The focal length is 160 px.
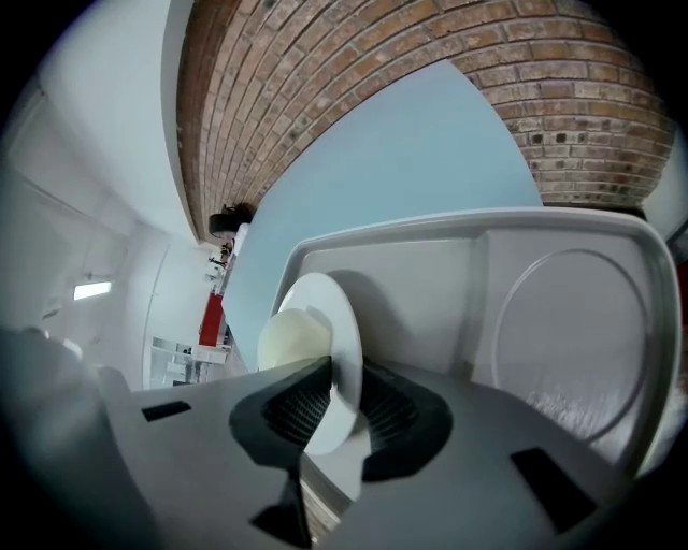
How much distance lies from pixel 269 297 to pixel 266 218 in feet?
1.525

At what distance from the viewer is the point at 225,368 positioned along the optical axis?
3136 mm

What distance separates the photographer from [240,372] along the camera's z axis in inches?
92.38

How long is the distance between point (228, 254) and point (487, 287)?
198.0 centimetres

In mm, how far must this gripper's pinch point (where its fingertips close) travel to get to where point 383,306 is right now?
49

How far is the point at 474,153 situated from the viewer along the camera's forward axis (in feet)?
0.329

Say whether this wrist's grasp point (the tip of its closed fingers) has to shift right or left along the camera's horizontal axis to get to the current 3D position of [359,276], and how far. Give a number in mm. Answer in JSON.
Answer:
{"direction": "right", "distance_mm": 21}

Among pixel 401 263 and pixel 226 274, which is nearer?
pixel 401 263

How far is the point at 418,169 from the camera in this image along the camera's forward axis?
14.1 centimetres

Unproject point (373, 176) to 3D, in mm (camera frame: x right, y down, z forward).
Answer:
(40, -134, 190)

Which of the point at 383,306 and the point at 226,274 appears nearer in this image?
the point at 383,306

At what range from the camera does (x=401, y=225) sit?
0.107m

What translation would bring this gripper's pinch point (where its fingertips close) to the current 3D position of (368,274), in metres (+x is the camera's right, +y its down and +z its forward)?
(0.027, -0.056, 0.025)

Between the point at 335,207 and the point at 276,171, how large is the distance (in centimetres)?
85.2

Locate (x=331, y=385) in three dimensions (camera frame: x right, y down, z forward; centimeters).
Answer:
(-0.8, 7.6, 10.4)

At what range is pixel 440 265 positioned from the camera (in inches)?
3.61

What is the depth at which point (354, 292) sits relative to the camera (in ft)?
0.447

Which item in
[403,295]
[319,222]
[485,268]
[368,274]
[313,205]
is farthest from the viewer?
[313,205]

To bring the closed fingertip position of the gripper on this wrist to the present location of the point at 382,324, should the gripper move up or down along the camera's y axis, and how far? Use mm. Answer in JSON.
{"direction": "up", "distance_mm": 21}

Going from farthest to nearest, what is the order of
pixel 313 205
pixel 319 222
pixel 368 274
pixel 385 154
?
1. pixel 313 205
2. pixel 319 222
3. pixel 385 154
4. pixel 368 274

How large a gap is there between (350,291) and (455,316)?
0.083 m

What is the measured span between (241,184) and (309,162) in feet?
2.765

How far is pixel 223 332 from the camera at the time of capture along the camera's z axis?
3.172 m

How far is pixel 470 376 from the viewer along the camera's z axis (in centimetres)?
6.1

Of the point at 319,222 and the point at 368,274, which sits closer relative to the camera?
the point at 368,274

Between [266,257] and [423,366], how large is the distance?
0.426m

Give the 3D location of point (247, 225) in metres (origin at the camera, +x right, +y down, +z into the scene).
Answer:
(-0.788, -0.443, 1.186)
